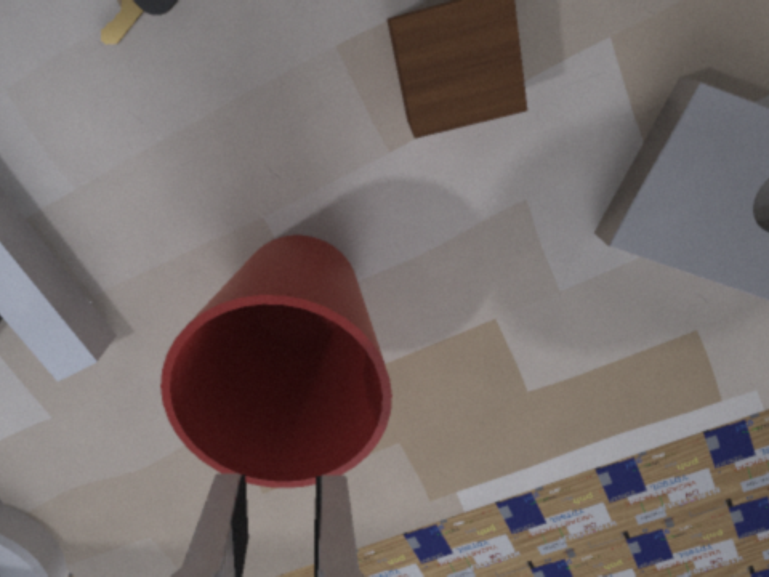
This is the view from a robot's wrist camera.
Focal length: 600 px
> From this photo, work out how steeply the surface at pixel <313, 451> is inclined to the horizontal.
82 deg.
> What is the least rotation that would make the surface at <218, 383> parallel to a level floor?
82 deg.
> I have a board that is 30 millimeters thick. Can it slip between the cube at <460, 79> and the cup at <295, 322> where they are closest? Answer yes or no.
Yes.
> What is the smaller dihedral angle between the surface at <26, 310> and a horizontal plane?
0 deg.
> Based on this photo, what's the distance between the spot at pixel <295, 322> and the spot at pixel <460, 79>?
128 millimeters.
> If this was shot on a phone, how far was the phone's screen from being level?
25 deg.
